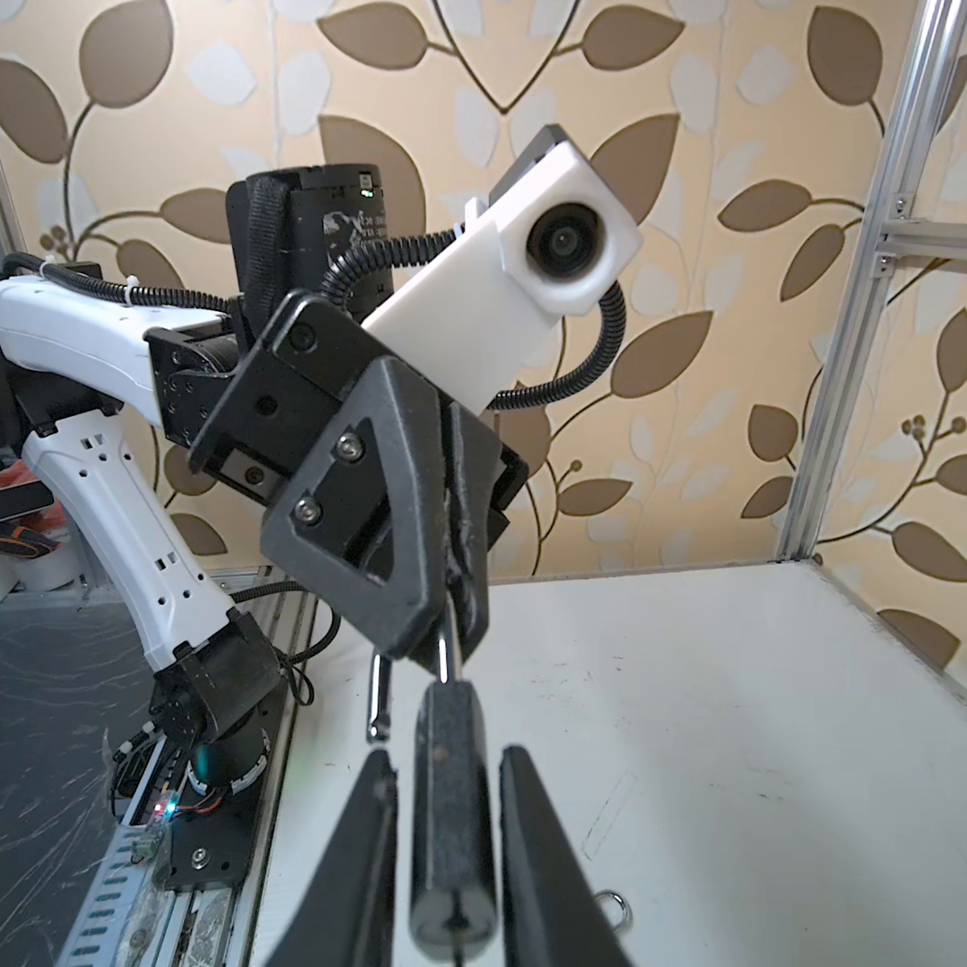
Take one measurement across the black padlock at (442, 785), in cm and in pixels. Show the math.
True size ≈ 1.1 cm
Endpoints: (413, 785), (487, 785)
Apparent size = 487 - 413 = 74 px
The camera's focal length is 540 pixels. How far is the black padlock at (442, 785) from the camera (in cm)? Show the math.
Distance from the camera = focal length * true size / apparent size = 540 * 1.1 / 74 = 8.0 cm
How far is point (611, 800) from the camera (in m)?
0.48
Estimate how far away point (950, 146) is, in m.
0.61
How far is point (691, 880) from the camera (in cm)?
42.3
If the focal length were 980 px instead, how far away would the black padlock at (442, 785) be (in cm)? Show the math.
Distance from the camera = focal length * true size / apparent size = 980 * 1.1 / 74 = 14.6 cm
